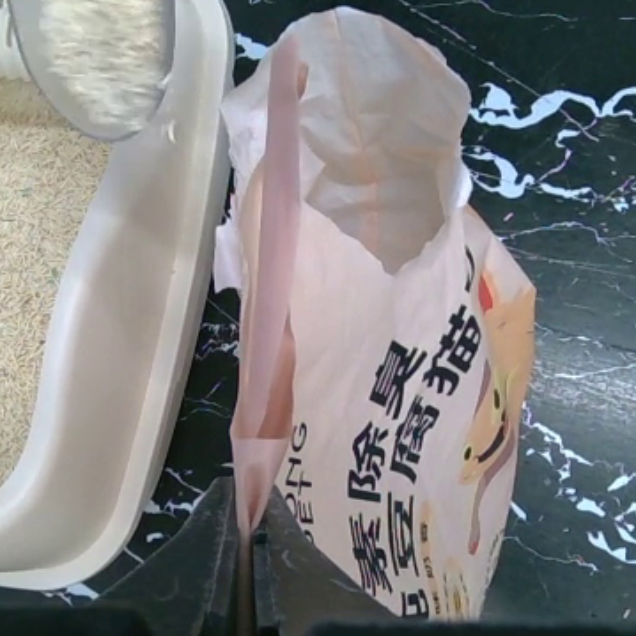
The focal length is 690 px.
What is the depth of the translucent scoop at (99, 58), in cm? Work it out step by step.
Actual size ≈ 4.9 cm
Edge pixels: (23, 58), (172, 58)
Apparent size = 172 - 23 = 149 px
Distance = focal length · actual size / apparent size = 690 · 4.9 / 149 = 22.7 cm
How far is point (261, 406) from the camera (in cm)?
12.1
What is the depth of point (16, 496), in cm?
30.6
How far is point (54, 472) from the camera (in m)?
0.313
